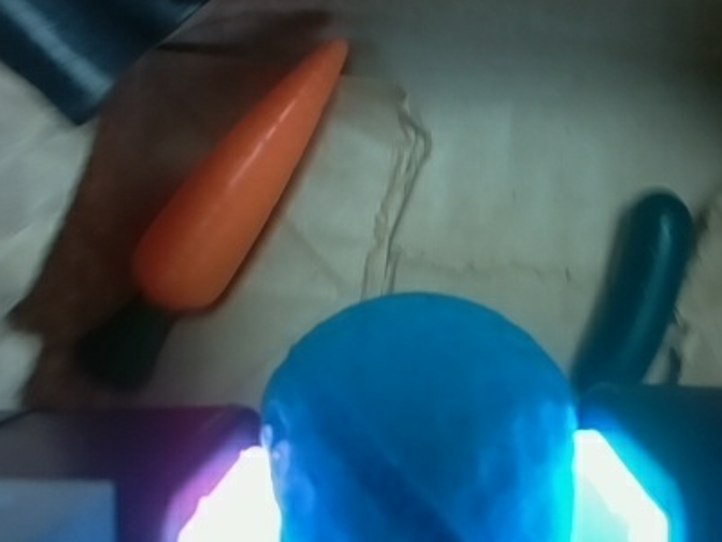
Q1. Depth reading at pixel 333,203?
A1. 20.0 cm.

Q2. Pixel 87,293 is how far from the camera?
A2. 19.3 cm.

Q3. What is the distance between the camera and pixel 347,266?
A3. 20.1 cm.

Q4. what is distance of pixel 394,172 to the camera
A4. 19.9 cm.

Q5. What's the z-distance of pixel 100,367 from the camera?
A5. 19.6 cm.

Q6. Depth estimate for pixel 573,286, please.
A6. 20.3 cm.

